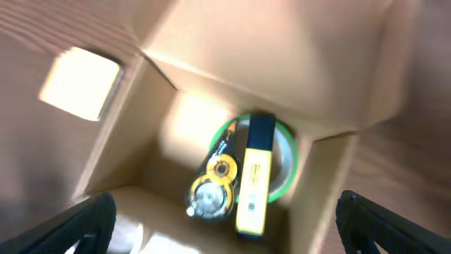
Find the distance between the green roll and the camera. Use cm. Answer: The camera is 22.9 centimetres from the green roll.
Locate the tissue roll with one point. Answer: I can't answer that: there isn't a tissue roll in the photo.
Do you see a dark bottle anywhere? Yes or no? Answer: No.
